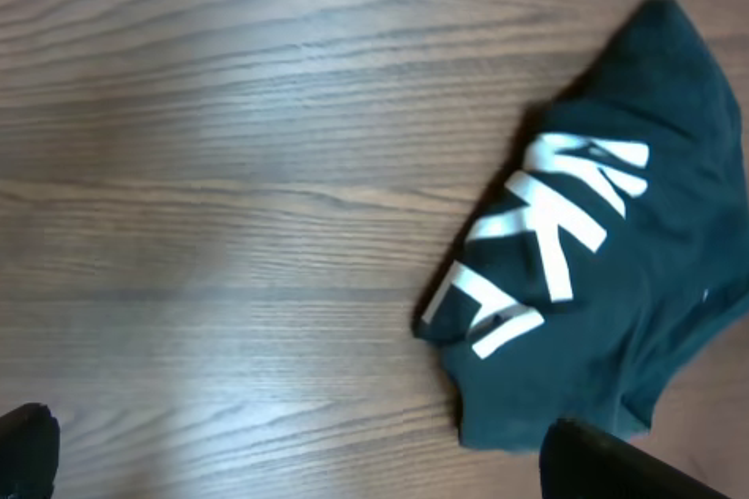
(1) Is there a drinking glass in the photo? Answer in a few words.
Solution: No, there isn't one.
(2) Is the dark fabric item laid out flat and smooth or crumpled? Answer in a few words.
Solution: Crumpled, with creases
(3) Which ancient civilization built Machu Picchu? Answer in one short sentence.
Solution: The Inca built Machu Picchu.
(4) How far would the fingers have to move in a straight line to touch the clothes at pixel <602, 250>? [cm]
Solution: 29.8 centimetres.
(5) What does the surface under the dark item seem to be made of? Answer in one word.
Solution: Wood
